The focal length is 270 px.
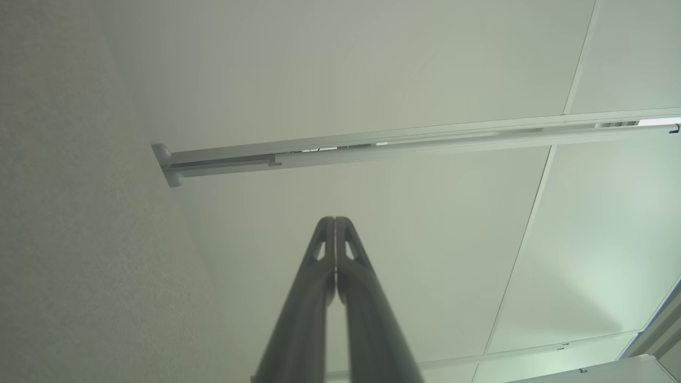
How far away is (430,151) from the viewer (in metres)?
0.71

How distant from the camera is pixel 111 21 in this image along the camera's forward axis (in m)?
0.53

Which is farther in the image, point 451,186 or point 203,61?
point 451,186

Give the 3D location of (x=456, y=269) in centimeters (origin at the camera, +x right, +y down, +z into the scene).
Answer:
(39.7, 27.0, 91.3)

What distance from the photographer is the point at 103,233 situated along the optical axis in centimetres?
25.8

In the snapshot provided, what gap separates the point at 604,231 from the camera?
88.9cm

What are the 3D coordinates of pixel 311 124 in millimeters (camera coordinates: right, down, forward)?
(-71, -161, 657)

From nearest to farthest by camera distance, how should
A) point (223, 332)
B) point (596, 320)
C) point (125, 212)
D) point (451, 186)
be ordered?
point (125, 212) → point (223, 332) → point (451, 186) → point (596, 320)

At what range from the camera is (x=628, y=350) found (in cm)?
124.0

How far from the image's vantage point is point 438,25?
23.05 inches

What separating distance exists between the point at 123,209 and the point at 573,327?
1627 millimetres

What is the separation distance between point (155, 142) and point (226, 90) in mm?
223

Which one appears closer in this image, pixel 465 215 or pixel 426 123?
pixel 426 123

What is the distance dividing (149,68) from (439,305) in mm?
1124

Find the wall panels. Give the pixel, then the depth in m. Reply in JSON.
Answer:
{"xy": [373, 67], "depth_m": 0.612}

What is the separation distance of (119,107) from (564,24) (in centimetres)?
86.7

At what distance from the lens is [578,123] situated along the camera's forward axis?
0.71m

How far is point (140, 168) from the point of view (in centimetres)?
34.0
